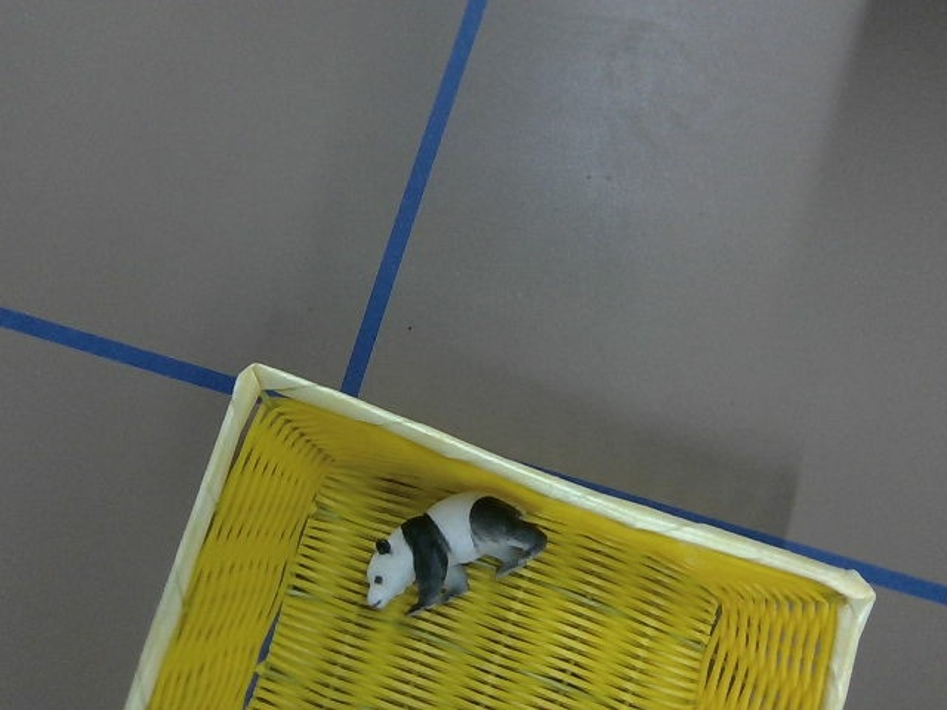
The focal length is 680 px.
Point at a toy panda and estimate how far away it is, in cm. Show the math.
Location: (471, 525)
Endpoints: (369, 589), (520, 514)
Size in the image = √((520 − 369)² + (589 − 514)²) = 169 px
Actual size ≈ 7.9 cm
Distance = focal length × actual size / size in the image = 680 × 7.9 / 169 = 31.8 cm
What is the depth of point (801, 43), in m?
0.39
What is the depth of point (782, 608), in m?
0.32
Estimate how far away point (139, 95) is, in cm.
37.7
